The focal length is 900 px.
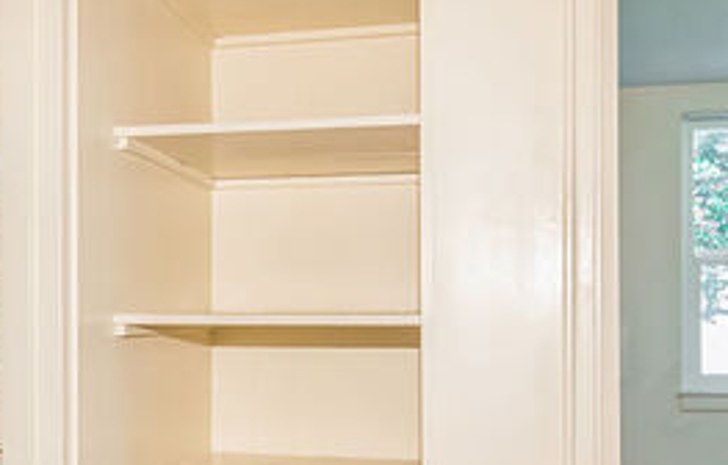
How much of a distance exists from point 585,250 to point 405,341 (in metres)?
0.67

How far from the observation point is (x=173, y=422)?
1.93m

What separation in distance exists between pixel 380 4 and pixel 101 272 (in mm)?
835

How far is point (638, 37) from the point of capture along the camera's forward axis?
3.90m

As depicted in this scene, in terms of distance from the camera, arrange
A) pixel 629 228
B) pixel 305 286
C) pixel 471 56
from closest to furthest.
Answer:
pixel 471 56
pixel 305 286
pixel 629 228

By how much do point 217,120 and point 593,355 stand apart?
3.78 feet

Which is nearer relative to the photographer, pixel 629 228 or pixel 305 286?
pixel 305 286

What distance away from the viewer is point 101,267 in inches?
62.4

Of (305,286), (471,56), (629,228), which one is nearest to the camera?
(471,56)

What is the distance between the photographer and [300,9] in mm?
1998

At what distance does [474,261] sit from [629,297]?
3366mm

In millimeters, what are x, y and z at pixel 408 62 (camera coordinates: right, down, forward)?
(95, -384, 2110)

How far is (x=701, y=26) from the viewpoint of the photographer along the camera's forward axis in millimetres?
3761

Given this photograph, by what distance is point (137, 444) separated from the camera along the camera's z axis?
5.66ft

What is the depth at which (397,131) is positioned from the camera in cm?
163

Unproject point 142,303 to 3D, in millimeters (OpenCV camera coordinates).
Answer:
(-446, 143, 1768)

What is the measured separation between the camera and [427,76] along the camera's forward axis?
4.88 ft

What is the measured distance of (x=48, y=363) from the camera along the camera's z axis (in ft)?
4.69

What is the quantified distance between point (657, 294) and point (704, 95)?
99 centimetres

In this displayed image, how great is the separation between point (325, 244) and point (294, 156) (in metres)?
0.29

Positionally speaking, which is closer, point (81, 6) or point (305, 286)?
point (81, 6)

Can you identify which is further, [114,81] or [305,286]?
[305,286]

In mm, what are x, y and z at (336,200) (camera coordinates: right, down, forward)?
(-70, -71, 2132)
